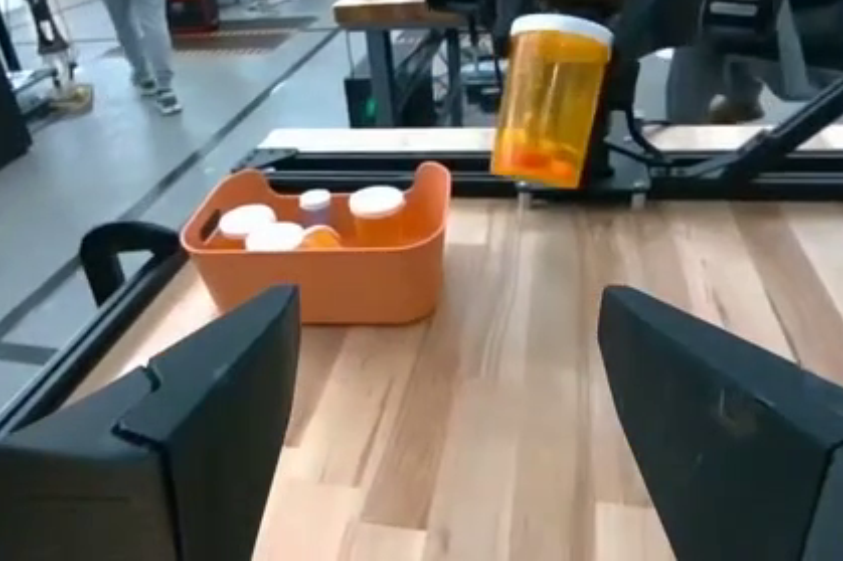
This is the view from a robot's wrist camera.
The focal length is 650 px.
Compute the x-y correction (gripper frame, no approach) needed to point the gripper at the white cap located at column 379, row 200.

3.1 centimetres to the left, 12.2 centimetres down

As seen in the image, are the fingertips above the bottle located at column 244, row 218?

no

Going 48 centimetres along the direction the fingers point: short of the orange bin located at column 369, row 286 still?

no

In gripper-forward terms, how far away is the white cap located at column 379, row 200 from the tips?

40.3 centimetres

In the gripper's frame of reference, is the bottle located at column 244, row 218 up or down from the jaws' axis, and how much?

13.5 centimetres down

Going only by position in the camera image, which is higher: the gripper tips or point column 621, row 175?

point column 621, row 175

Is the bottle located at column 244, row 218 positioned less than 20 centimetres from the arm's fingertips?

no

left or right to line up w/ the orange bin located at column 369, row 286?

left

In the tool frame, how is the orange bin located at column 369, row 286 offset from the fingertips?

3.6 centimetres to the left, 16.0 centimetres down, 32.5 centimetres forward

